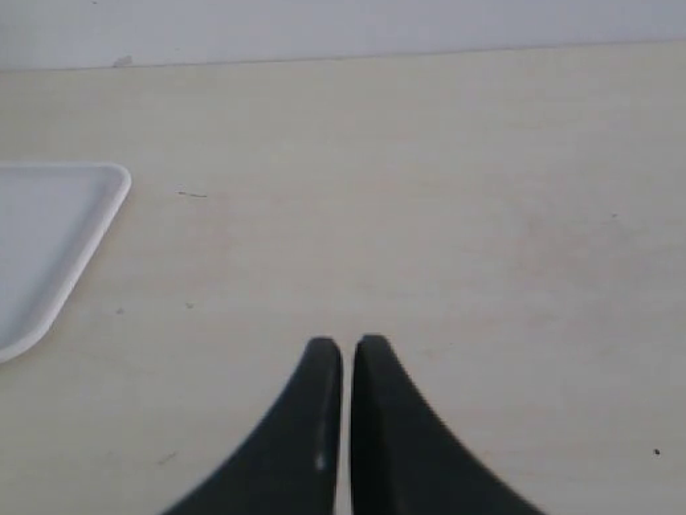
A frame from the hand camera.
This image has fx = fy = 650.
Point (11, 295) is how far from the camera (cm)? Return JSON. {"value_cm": 40.0}
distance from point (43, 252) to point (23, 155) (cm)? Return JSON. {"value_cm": 15.1}
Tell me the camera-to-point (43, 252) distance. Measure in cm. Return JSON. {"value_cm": 43.1}
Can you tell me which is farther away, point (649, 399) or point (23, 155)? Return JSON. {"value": "point (23, 155)"}
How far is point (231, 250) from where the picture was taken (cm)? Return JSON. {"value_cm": 42.6}
